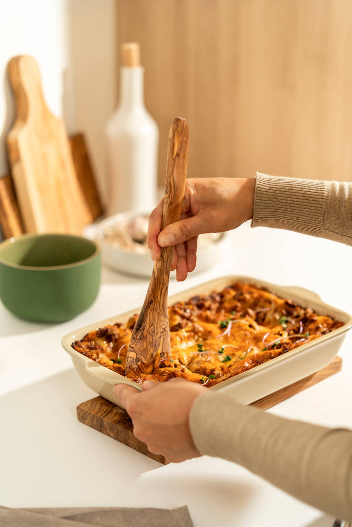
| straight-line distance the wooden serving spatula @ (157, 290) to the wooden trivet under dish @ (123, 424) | 144 mm |
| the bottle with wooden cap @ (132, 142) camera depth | 1485 mm |
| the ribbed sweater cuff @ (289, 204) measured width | 79 mm |
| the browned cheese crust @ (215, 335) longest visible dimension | 291 mm |
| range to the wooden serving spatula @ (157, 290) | 968 mm |
